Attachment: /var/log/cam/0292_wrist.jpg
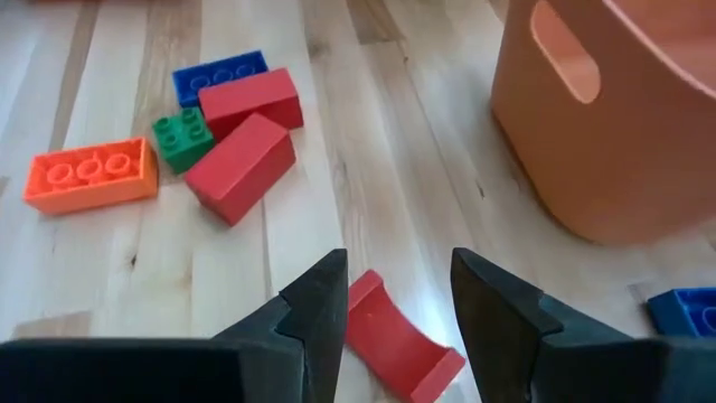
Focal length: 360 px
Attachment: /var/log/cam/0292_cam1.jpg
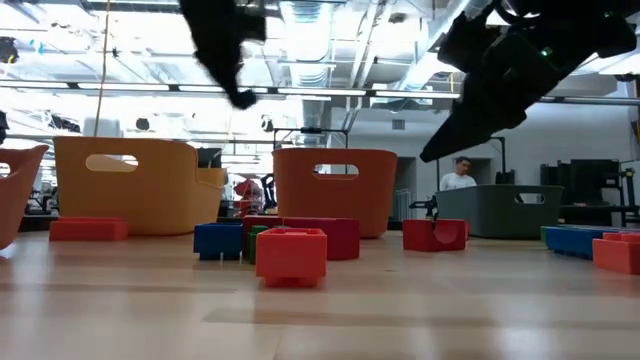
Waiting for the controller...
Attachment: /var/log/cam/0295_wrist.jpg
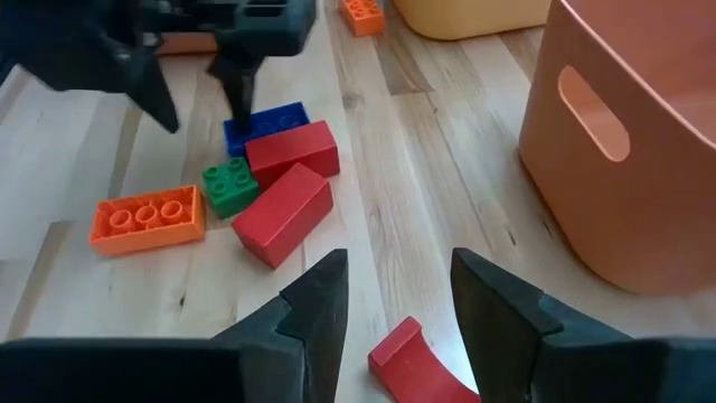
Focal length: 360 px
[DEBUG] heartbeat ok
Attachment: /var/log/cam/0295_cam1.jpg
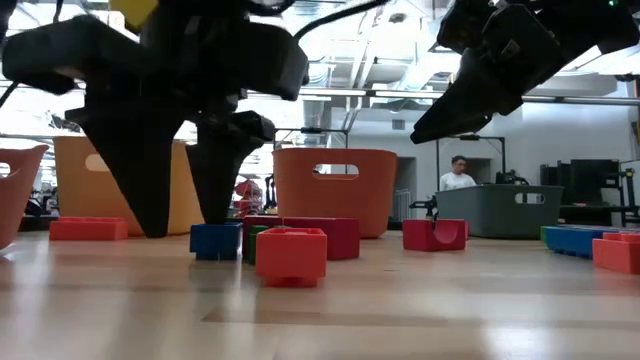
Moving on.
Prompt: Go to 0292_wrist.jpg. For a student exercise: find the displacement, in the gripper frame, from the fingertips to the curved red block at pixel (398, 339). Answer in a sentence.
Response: The gripper-frame move from the fingertips to the curved red block at pixel (398, 339) is 8 millimeters to the right, 70 millimeters down and 49 millimeters forward.

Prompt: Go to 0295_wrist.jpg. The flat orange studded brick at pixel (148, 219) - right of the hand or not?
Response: No

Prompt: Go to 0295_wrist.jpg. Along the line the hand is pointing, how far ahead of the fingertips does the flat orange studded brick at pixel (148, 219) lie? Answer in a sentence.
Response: The fingertips would come level with the flat orange studded brick at pixel (148, 219) after a forward move of 121 millimeters.

